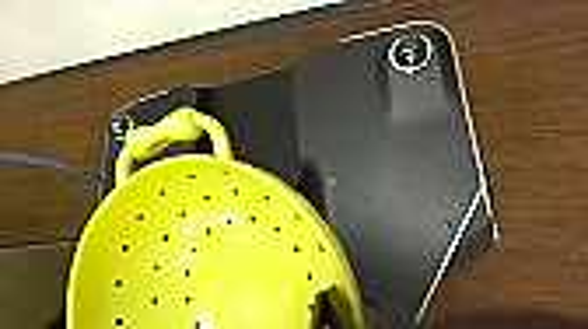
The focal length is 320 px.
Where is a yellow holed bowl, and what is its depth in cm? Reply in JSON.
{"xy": [208, 253], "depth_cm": 15.6}
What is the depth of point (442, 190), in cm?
38.3
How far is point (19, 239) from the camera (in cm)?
94.4
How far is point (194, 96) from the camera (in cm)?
58.6
